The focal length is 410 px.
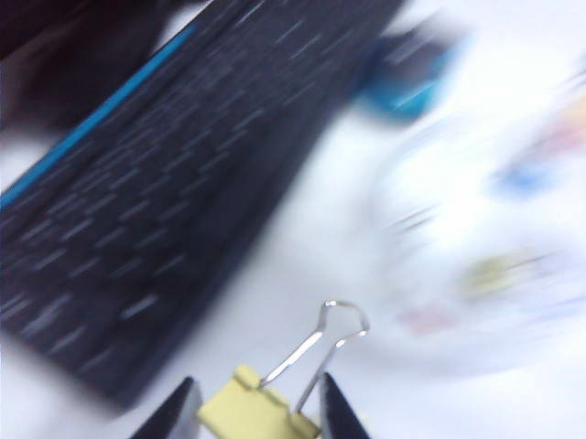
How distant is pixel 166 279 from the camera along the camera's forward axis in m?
0.214

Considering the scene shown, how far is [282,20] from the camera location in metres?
0.329

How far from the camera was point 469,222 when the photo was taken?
0.242 m

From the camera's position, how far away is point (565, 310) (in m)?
0.210

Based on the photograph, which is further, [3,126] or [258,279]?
[3,126]

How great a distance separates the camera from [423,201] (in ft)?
0.829

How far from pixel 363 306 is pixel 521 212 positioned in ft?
0.362

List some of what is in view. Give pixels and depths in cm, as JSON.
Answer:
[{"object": "yellow clip", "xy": [252, 413], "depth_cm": 10.0}]

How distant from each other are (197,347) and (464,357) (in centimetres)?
13.3

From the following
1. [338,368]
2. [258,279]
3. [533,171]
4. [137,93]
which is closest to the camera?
[338,368]

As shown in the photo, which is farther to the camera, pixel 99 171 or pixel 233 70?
pixel 233 70

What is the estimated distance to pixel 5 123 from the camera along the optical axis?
308mm

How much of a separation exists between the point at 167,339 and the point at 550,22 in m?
0.372

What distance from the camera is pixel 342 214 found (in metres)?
0.254

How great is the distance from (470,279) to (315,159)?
0.405 ft

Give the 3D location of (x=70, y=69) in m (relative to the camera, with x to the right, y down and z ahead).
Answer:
(-0.172, -0.113, 0.312)

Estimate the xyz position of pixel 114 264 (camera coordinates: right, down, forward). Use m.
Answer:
(-0.097, 0.023, 0.218)

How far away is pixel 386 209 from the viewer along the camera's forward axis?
252 mm
